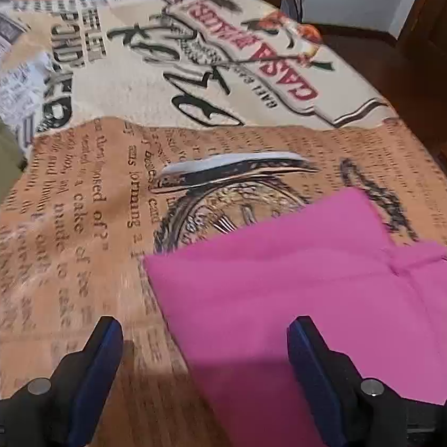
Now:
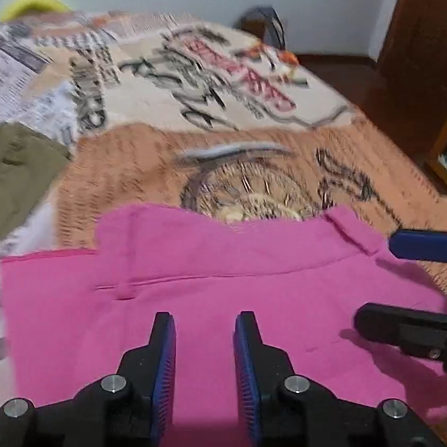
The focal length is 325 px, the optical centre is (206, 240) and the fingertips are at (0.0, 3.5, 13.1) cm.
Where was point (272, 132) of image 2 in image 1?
[286, 132]
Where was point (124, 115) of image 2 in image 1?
[94, 106]
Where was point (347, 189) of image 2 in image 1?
[375, 214]
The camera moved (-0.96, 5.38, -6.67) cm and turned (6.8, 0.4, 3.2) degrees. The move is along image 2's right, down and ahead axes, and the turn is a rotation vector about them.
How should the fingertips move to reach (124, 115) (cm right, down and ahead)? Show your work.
Same point in image 1: (94, 106)
Lens distortion: significant, but it mostly cancels in the depth
Corrected for the turn = (94, 106) rotated by (-6.8, -0.4, -3.2) degrees = (90, 155)
Shift in y = 155 - 115 = 40 px
Pixels from centre = 155 - 240 = -85 px
Depth = (focal length × move down - pixels from centre × move ahead) / shift = (325 × 5.38 - (-85) × (-6.67)) / 40 = (1748.5 - 566.95) / 40 = 1181.55 / 40 = 29.5 cm
Right of the camera ≈ -8.0 cm
Down from the camera ≈ -12.2 cm
Offset = (right, down, depth) - fingertips = (-8.0, -12.2, 29.5) - (0.0, 3.5, 13.1) = (-8.0, -15.7, 16.4) cm
Between the fingers? no
